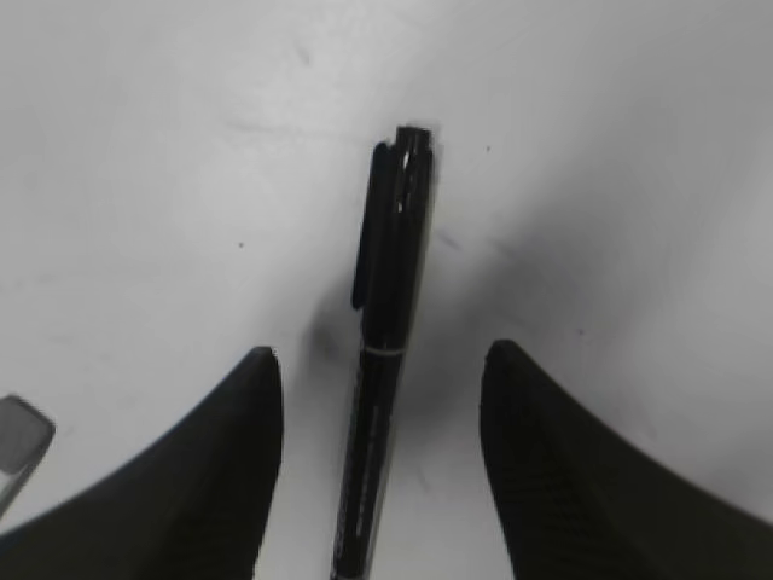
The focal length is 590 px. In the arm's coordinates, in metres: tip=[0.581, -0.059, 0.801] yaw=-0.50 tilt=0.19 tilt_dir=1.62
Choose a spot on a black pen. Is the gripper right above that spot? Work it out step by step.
Black pen: at (388, 272)
Spot straight below the gripper: (386, 375)
Gap right in the picture ≈ 0.000 m
Gap up in the picture ≈ 0.024 m
Picture right, in the arm's axes = (cos(yaw), sin(yaw)) = (cos(-0.50), sin(-0.50)) = (0.878, -0.479)
Picture up, in the arm's axes = (-sin(yaw), cos(yaw)) = (0.479, 0.878)
Move = gap right · picture right + gap up · picture up = 0.000 · (0.878, -0.479) + 0.024 · (0.479, 0.878) = (0.011, 0.021) m
Goal = tip + move = (0.581, -0.059) + (0.011, 0.021) = (0.592, -0.038) m
Length of the move = √(0.011² + 0.021²) = 0.024 m
Lined up (within 0.02 m)? 0.024 ≥ 0.02, so no
